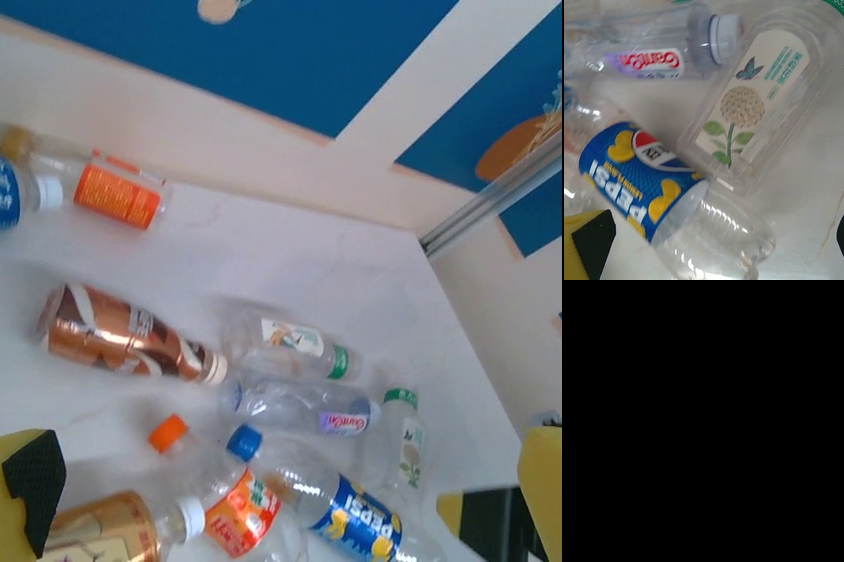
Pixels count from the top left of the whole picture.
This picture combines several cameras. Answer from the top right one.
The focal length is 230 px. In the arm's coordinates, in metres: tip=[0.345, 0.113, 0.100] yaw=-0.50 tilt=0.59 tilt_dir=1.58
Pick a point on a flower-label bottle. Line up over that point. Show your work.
Flower-label bottle: at (758, 111)
Spot straight below the gripper: (760, 188)
Offset right in the image ≈ 0.009 m
Offset up in the image ≈ 0.050 m
Image right, in the arm's axes = (cos(yaw), sin(yaw)) = (cos(-0.50), sin(-0.50)) = (0.878, -0.479)
Image up, in the arm's axes = (-sin(yaw), cos(yaw)) = (0.479, 0.878)
Move = offset right × image right + offset up × image up = 0.009 × (0.878, -0.479) + 0.050 × (0.479, 0.878) = (0.032, 0.040) m
Target = tip + move = (0.345, 0.113) + (0.032, 0.040) = (0.377, 0.153) m
Distance to move = √(0.032² + 0.040²) = 0.051 m
Lined up already (within 0.02 m)? 0.051 ≥ 0.02, so no
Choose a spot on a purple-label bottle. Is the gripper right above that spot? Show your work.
Purple-label bottle: at (642, 58)
Spot straight below the gripper: (760, 188)
Offset right in the image ≈ -0.074 m
Offset up in the image ≈ 0.093 m
Image right, in the arm's axes = (cos(yaw), sin(yaw)) = (cos(-0.50), sin(-0.50)) = (0.878, -0.479)
Image up, in the arm's axes = (-sin(yaw), cos(yaw)) = (0.479, 0.878)
Move = offset right × image right + offset up × image up = -0.074 × (0.878, -0.479) + 0.093 × (0.479, 0.878) = (-0.020, 0.117) m
Target = tip + move = (0.345, 0.113) + (-0.020, 0.117) = (0.325, 0.230) m
Distance to move = √((-0.020)² + 0.117²) = 0.119 m
Lined up (within 0.02 m)? 0.119 ≥ 0.02, so no
